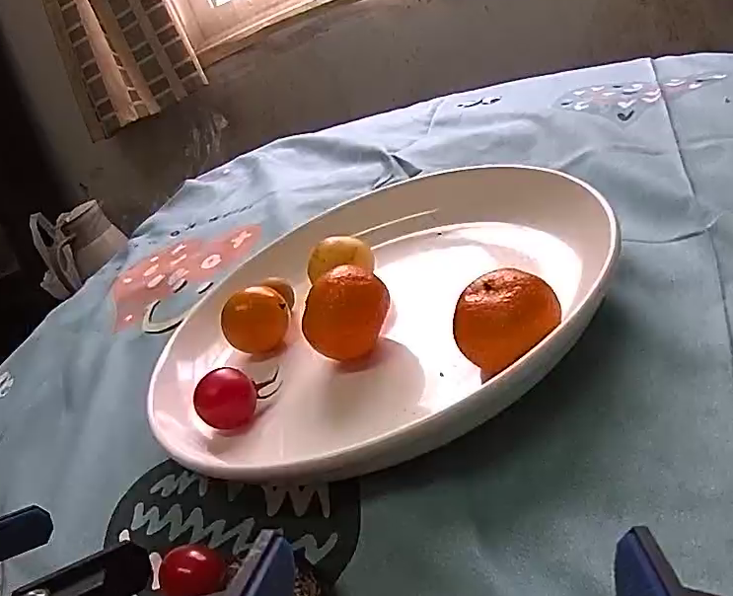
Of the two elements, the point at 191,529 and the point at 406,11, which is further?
the point at 406,11

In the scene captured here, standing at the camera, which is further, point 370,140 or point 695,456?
point 370,140

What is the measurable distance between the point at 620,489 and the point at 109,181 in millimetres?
1637

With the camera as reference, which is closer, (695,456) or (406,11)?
(695,456)

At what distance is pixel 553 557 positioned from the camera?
0.549 feet

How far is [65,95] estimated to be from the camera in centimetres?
144.5

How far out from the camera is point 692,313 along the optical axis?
22.9 cm

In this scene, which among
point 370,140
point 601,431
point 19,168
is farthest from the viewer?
point 19,168

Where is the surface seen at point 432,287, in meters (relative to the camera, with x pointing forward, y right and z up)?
(0.329, 0.036, 0.006)

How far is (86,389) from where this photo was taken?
0.403m

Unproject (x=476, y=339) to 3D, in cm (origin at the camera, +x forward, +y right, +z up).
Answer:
(23.6, 4.3, -1.6)

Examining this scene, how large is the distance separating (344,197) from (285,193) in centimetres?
7.7

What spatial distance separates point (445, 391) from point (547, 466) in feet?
0.210

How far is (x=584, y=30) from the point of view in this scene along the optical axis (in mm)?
980

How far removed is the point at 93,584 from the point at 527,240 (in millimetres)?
268

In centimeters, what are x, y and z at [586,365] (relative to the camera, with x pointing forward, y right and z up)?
(23.4, 8.9, -2.6)

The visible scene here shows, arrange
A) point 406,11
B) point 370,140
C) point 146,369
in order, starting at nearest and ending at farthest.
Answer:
point 146,369 → point 370,140 → point 406,11

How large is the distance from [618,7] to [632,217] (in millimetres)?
835

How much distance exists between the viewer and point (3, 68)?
1398mm

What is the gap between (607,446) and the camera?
195 mm

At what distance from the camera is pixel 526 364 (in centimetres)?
20.1

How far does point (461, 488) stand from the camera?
0.207 meters

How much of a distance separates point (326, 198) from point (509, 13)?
732 millimetres
